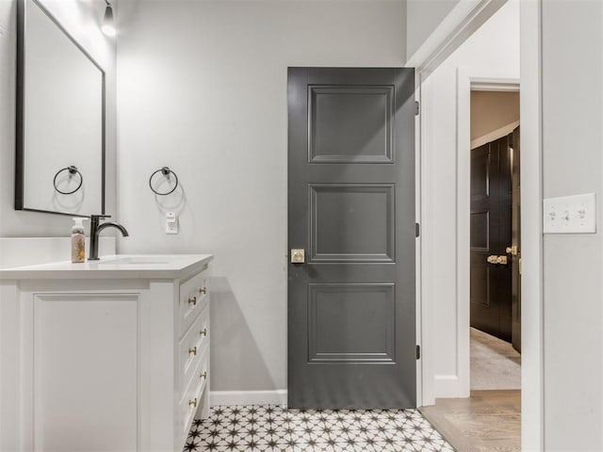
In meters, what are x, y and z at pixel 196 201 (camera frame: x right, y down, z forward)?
(-0.66, -0.16, 2.24)

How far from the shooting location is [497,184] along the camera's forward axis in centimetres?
368

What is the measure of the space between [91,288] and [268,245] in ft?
3.73

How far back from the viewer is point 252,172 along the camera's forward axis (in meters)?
2.26

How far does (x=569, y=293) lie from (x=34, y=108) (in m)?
2.13

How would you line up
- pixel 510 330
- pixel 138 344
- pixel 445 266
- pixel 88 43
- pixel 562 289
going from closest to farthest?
pixel 562 289 → pixel 138 344 → pixel 88 43 → pixel 445 266 → pixel 510 330

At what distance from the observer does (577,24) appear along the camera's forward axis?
1.04m

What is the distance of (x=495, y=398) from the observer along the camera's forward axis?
2.32 meters

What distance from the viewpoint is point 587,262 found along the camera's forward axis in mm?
1012

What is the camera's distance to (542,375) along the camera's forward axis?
1175 millimetres

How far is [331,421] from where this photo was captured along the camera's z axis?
80.8 inches

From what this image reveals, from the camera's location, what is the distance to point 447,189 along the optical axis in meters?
2.33

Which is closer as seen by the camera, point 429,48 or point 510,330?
point 429,48

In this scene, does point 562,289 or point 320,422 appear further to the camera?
point 320,422

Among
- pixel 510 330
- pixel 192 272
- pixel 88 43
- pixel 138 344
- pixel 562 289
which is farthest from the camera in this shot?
pixel 510 330

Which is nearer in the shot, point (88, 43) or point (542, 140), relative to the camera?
point (542, 140)

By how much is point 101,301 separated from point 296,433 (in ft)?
4.20

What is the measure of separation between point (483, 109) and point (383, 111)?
2.55 meters

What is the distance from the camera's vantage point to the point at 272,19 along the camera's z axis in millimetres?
2248

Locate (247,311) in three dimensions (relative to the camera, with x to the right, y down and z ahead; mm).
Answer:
(-346, 544, 2270)

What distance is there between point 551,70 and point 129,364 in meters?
1.76

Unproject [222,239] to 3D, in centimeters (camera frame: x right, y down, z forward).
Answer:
(-50, 9, 225)

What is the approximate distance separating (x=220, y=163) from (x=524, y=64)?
1644mm
